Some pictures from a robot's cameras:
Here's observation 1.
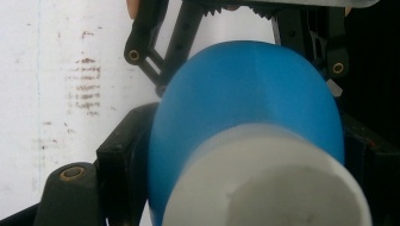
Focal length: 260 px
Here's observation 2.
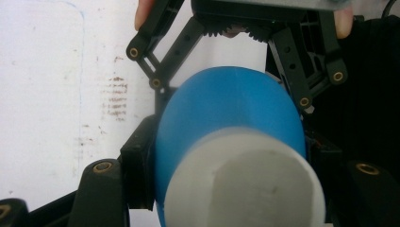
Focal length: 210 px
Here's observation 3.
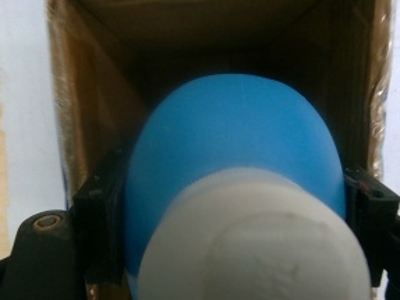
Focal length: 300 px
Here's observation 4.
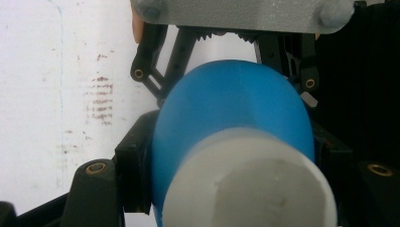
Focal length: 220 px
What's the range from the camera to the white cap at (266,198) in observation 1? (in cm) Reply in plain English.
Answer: Close to 5 centimetres.
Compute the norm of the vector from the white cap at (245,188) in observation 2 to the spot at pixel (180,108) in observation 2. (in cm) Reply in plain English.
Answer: About 4 centimetres.
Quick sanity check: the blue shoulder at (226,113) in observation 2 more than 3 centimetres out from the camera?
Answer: Yes.
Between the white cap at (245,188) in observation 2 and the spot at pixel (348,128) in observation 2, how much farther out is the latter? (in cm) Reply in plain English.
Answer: The gap is 35 centimetres.
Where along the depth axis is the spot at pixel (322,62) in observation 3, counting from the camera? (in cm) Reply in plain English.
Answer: The spot at pixel (322,62) in observation 3 sits about 13 centimetres away.
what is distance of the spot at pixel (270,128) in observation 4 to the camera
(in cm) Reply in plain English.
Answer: Approximately 7 centimetres.
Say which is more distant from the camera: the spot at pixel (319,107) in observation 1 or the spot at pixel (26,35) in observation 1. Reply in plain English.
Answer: It would be the spot at pixel (26,35) in observation 1.
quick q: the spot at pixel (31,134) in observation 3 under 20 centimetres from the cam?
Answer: No.
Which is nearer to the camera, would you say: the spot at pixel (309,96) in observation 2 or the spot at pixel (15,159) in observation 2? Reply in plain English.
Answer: The spot at pixel (309,96) in observation 2 is in front.
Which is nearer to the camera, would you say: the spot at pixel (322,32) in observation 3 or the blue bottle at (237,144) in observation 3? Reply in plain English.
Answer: The blue bottle at (237,144) in observation 3 is nearer the lens.
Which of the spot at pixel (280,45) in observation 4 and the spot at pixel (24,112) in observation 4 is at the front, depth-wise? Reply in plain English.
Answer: It looks like the spot at pixel (280,45) in observation 4 is nearer.
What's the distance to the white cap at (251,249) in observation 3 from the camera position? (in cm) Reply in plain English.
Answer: Its depth is about 5 centimetres.
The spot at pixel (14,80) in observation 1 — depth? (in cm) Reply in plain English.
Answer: 33 centimetres or so.
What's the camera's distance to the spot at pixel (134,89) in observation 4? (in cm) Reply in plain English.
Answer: 33 centimetres, roughly.
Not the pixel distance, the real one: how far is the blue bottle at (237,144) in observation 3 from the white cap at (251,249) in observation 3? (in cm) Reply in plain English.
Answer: About 3 centimetres apart.
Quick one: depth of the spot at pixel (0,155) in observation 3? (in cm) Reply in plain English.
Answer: The depth is 28 centimetres.
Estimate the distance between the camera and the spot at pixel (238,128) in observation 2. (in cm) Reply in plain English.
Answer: I'd say 7 centimetres.
